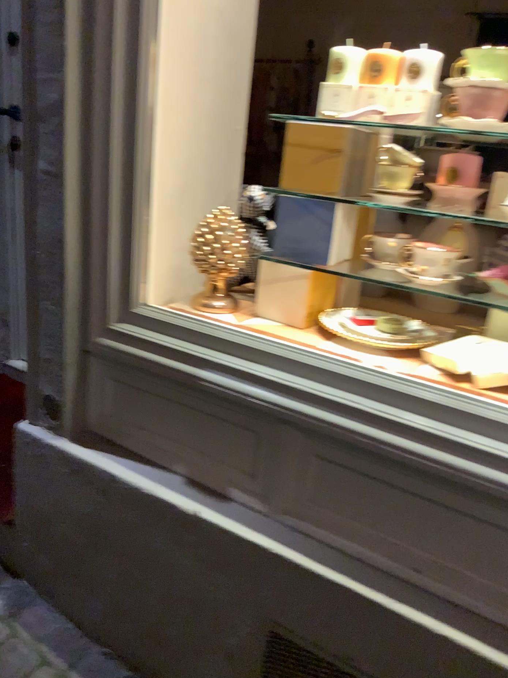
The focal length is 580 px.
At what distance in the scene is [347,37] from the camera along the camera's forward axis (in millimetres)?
4186

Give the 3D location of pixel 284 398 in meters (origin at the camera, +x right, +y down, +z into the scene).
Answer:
(0.06, 0.11, 1.09)

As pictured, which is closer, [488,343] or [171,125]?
[488,343]

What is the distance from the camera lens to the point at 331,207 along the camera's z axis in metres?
1.28

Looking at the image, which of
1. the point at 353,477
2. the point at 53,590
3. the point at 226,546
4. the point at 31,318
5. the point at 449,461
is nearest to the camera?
the point at 449,461

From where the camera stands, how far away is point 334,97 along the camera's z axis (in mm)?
1307

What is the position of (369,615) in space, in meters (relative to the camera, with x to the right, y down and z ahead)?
(0.20, 0.48, 1.01)

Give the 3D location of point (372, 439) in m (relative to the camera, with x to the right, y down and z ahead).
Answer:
(0.20, 0.17, 1.01)

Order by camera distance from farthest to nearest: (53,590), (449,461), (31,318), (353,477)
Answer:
(53,590)
(31,318)
(353,477)
(449,461)

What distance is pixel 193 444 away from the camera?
49.7 inches

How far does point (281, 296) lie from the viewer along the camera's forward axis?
53.4 inches

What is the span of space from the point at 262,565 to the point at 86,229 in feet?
2.54

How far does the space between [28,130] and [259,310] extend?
64 centimetres

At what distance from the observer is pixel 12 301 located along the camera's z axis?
2212mm

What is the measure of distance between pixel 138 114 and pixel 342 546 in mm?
936

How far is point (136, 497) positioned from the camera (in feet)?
4.12

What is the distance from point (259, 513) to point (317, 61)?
13.3 feet

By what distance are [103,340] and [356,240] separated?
630mm

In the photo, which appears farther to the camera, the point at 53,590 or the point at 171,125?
the point at 53,590

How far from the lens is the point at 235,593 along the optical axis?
3.84 feet

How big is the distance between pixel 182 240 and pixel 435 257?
0.61m

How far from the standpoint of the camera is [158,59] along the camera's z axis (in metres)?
1.21

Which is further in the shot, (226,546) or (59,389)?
(59,389)
